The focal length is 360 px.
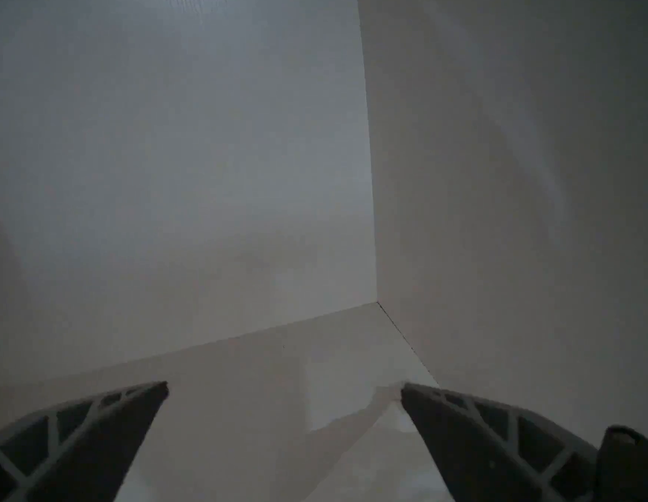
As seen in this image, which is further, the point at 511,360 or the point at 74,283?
the point at 74,283

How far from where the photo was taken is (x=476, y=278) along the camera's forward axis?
0.312 meters

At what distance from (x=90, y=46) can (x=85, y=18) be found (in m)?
0.029

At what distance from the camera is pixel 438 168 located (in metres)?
0.330

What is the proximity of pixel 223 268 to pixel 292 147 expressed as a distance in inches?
7.11

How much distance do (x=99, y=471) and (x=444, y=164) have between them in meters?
0.322

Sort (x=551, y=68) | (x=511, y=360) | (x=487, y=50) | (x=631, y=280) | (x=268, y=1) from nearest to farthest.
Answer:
(x=631, y=280), (x=551, y=68), (x=487, y=50), (x=511, y=360), (x=268, y=1)

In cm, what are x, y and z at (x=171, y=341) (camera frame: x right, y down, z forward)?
(-22.4, 13.2, 50.3)

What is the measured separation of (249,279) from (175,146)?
19.6 centimetres

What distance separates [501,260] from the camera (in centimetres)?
27.6

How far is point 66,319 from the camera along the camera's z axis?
0.443 metres

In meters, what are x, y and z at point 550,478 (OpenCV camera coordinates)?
(0.042, 0.041, 0.058)

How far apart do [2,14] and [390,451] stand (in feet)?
1.975

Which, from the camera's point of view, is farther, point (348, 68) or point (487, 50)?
point (348, 68)

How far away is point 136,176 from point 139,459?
325mm

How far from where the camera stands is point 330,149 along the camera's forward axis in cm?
44.5

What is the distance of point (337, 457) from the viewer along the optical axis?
0.340 metres

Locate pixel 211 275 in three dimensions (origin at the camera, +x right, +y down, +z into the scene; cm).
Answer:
(-15.1, 3.0, 47.5)

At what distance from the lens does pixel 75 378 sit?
47.4cm

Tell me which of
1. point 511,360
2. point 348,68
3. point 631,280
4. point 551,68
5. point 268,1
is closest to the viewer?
point 631,280

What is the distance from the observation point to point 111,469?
2.72 inches

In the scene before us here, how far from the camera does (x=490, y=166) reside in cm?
26.5

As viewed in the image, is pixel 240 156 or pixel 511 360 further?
pixel 240 156
